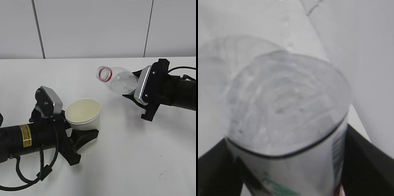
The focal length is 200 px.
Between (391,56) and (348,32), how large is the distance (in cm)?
10.3

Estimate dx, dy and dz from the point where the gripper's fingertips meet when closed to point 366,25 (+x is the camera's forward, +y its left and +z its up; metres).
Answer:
(0.280, -0.143, 0.167)

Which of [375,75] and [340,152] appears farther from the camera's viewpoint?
[375,75]

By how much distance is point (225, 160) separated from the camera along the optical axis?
0.079 m

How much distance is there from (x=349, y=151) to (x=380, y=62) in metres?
0.341

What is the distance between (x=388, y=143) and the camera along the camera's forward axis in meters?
0.388

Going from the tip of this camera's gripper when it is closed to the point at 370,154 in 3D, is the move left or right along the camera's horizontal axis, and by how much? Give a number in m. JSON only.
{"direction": "right", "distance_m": 0.032}

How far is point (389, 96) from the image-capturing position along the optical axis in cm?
38.2

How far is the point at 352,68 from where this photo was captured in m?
0.428

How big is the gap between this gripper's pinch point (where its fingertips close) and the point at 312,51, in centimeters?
33.2

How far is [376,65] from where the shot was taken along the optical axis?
15.50 inches

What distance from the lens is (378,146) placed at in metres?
0.402

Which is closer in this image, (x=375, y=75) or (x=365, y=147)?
(x=365, y=147)

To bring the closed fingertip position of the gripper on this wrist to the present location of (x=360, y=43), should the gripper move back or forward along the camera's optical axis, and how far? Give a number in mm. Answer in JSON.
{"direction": "forward", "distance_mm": 290}

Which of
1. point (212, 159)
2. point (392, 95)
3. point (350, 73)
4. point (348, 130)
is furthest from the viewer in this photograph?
point (350, 73)

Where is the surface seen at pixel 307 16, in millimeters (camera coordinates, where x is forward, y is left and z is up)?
(497, -29, 204)

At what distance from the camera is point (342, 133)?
10.2 cm

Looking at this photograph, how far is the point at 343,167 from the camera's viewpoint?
10.1cm

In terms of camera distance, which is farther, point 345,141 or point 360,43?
point 360,43

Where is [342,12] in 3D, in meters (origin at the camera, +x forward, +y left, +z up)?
(0.434, -0.102, 0.186)

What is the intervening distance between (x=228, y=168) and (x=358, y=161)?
0.168 feet

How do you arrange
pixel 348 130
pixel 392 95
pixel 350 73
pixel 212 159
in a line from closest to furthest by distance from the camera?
pixel 212 159
pixel 348 130
pixel 392 95
pixel 350 73

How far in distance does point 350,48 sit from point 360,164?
0.385 meters

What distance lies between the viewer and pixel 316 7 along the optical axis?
0.479 m

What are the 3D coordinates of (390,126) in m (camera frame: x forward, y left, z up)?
(0.384, -0.178, -0.054)

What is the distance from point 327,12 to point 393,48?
174mm

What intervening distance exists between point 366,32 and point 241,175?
389 mm
